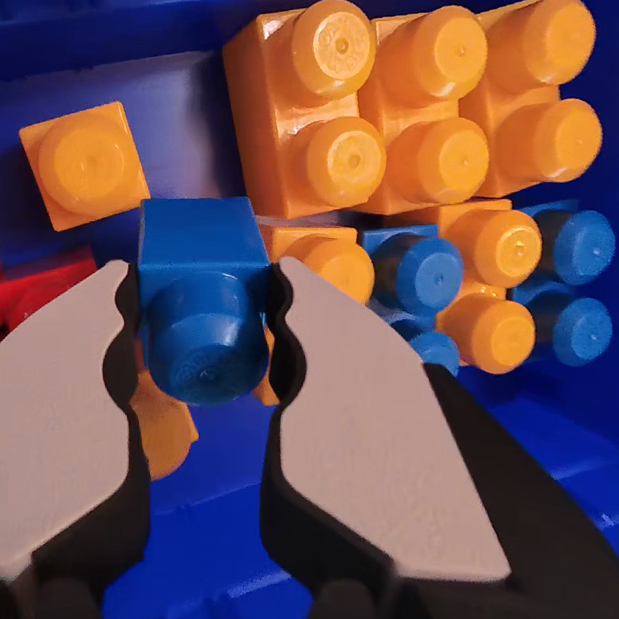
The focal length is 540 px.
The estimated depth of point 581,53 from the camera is 7 inches.
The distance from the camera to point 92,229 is 7 inches.
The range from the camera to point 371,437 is 3 inches.
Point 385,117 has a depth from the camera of 7 inches.
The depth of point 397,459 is 3 inches.
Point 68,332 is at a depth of 4 inches.
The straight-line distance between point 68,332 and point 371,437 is 2 inches.
